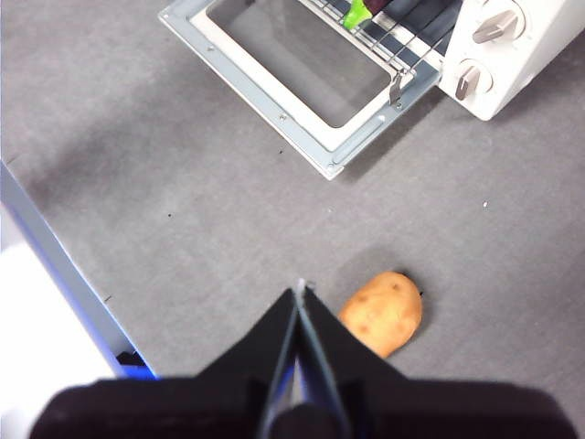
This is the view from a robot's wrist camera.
Query: In this picture, how far from the camera is the potato at (381, 313)? Use mm. Tell me briefly.
Result: The z-distance from the camera to the potato at (381, 313) is 360 mm.
Query: Next, the distance between the potato at (381, 313) and the surface at (545, 266). Use mm. Tell me briefly.
Result: From the potato at (381, 313) to the surface at (545, 266) it is 181 mm.
Query: How far back from the lens is the surface at (475, 318)? Use mm. Tell me briefly.
Result: Looking through the camera, the surface at (475, 318) is about 403 mm away.
Query: What's the range from the camera to the surface at (211, 343)? Use mm. Tell me briefly.
Result: The estimated depth of the surface at (211, 343) from the camera is 424 mm.
